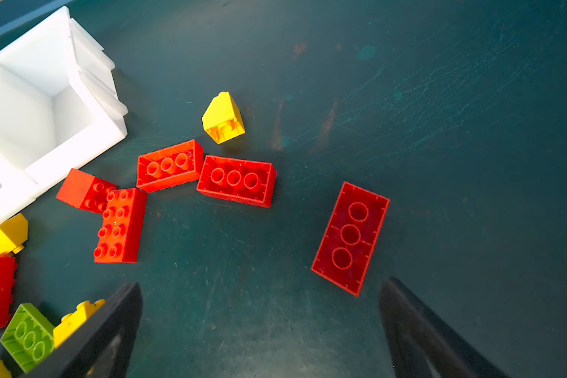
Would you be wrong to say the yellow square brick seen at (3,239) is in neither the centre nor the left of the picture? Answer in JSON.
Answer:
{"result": "yes"}
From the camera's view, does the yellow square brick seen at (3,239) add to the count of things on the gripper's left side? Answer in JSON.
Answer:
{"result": "yes"}
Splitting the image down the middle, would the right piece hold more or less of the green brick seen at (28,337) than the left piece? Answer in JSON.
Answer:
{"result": "less"}
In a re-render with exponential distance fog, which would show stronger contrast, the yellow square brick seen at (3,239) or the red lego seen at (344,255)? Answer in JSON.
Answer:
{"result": "the red lego"}
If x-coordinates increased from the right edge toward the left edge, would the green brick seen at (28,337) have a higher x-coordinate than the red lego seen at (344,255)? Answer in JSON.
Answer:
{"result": "yes"}
